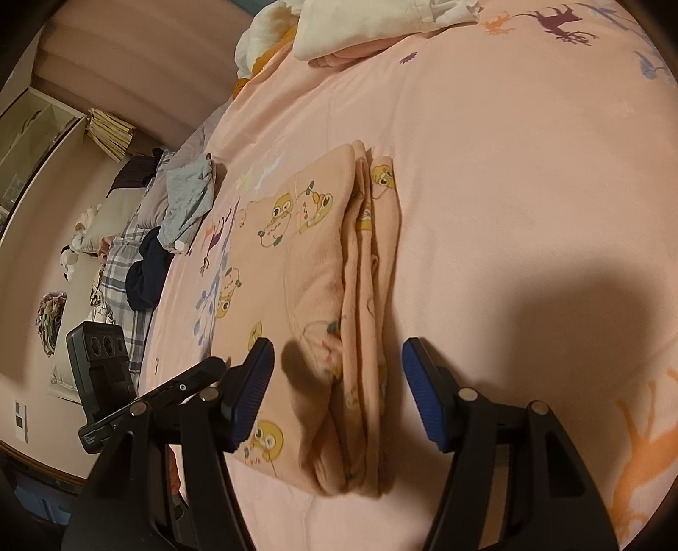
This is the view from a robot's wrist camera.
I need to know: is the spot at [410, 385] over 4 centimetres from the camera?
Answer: Yep.
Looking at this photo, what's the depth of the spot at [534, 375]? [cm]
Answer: 7.1
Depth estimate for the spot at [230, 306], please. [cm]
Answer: 21.2
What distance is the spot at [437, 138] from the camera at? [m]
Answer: 0.145
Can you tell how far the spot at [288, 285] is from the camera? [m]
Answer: 0.150
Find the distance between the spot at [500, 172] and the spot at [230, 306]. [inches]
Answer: 8.7
